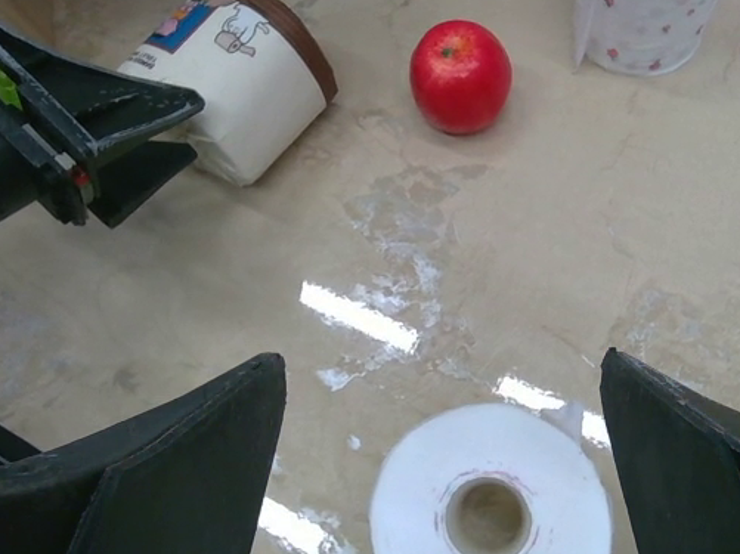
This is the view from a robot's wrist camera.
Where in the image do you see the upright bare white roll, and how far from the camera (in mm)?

<491, 522>, 272 millimetres

